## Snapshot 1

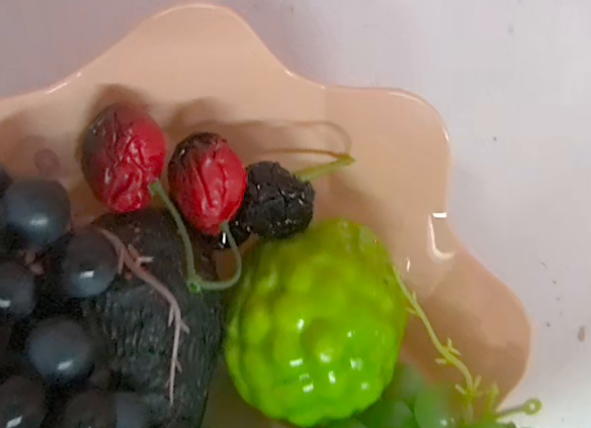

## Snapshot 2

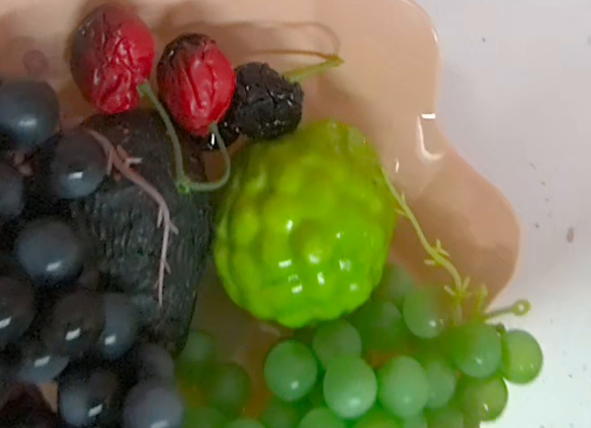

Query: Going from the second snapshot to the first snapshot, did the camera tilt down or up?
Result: up
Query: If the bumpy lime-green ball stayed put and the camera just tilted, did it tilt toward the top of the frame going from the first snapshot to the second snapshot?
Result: no
